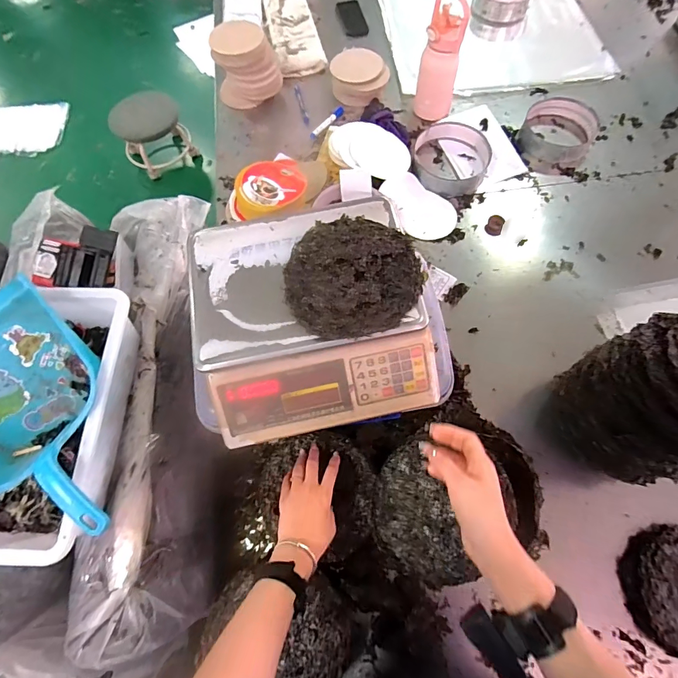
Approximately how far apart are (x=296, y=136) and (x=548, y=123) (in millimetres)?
676

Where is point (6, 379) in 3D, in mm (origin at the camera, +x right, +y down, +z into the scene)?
(-455, 55, 538)

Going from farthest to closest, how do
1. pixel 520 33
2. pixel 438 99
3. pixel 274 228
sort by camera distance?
1. pixel 520 33
2. pixel 438 99
3. pixel 274 228

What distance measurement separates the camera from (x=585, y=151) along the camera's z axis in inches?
39.10

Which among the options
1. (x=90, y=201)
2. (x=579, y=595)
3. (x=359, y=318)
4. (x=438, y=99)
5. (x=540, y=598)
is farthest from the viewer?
(x=90, y=201)

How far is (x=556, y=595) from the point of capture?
0.361m

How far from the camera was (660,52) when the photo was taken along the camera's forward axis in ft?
3.754

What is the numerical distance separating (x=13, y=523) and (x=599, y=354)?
0.880 metres

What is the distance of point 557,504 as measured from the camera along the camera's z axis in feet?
2.332

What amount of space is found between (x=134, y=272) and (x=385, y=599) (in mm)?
704

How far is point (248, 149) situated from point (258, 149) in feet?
0.084

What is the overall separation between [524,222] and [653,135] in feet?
1.562

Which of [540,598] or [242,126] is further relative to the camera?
[242,126]

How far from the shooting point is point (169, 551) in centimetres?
56.4

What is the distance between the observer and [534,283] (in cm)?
87.6

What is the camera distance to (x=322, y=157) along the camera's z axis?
38.55 inches

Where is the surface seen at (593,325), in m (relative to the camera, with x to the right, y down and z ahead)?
(0.533, -0.028, 0.824)

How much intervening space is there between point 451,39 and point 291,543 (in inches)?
41.47

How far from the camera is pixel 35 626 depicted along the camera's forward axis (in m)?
0.535

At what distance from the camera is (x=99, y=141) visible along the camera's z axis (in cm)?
183.5

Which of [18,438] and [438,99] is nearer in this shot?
[18,438]

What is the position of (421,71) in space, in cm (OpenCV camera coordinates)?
(20.4, -66.1, 97.0)
